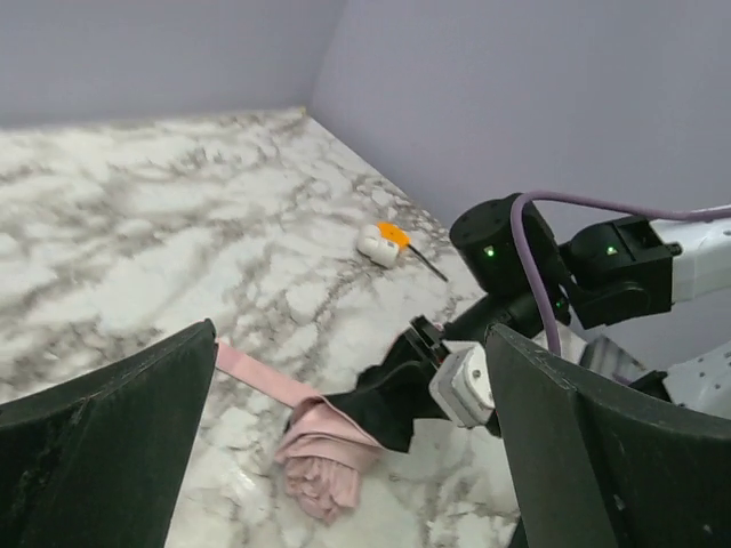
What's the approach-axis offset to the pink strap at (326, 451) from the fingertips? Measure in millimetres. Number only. 43
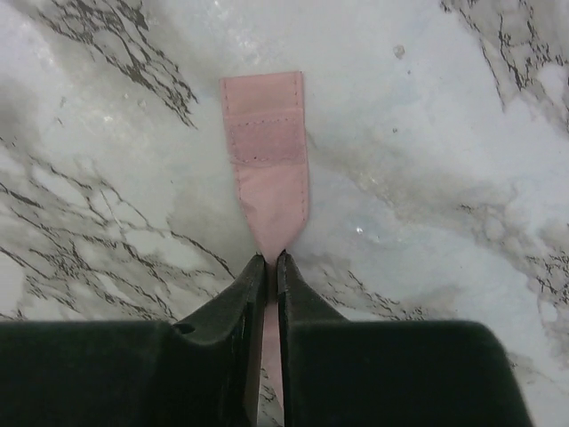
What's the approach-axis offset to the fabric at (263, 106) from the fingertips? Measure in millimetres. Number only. 34
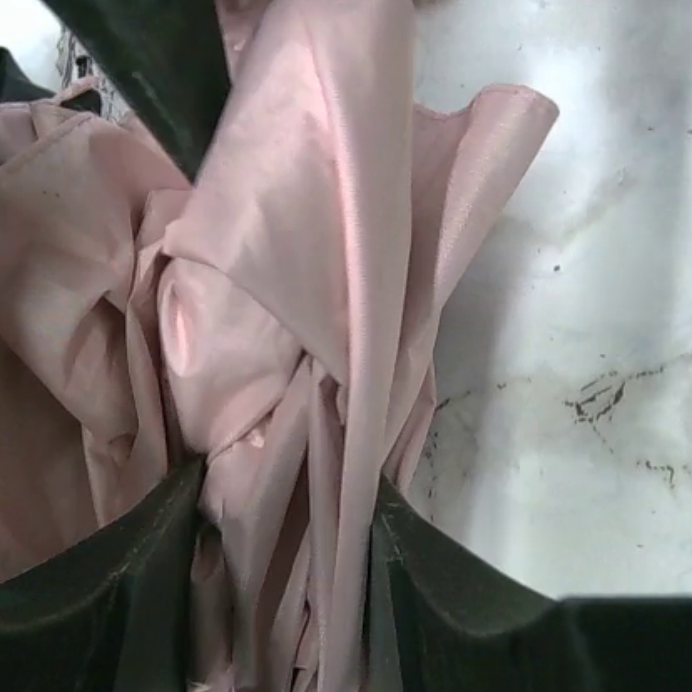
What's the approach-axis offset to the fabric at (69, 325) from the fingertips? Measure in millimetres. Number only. 5
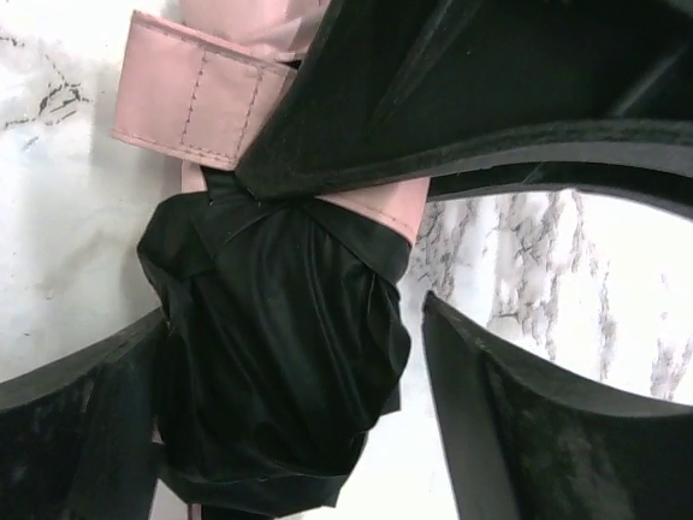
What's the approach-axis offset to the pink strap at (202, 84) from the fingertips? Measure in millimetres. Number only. 20
